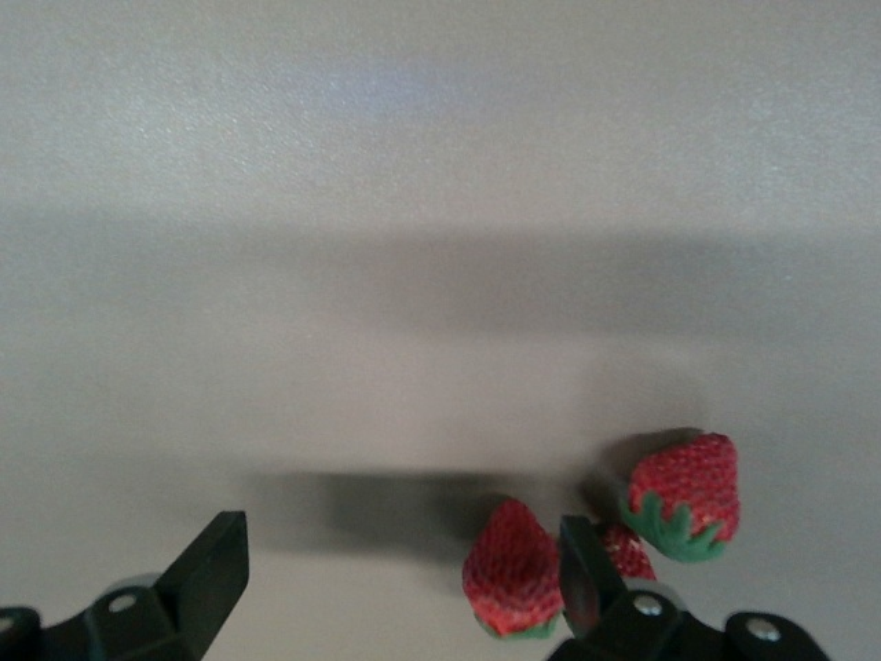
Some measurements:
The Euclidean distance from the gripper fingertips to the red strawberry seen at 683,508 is 8.1 centimeters.
